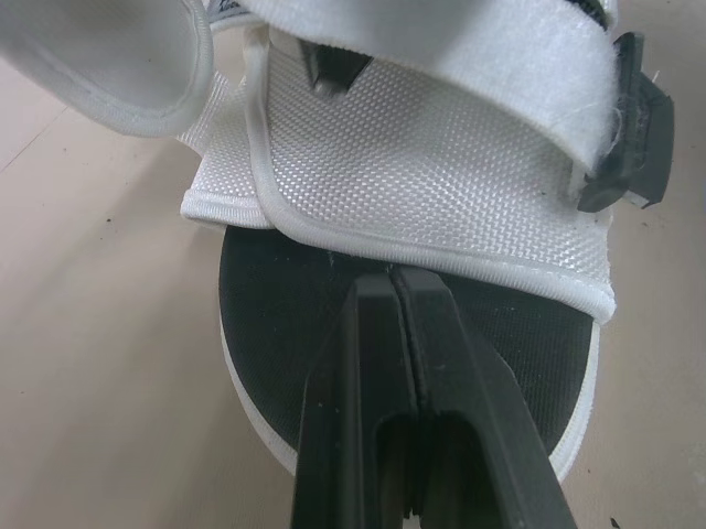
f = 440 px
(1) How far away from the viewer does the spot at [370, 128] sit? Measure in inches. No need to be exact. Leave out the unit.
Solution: 4
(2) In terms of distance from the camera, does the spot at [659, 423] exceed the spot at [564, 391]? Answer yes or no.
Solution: yes
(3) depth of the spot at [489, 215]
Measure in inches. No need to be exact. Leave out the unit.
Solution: 4
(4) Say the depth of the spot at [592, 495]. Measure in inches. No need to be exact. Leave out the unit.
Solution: 4
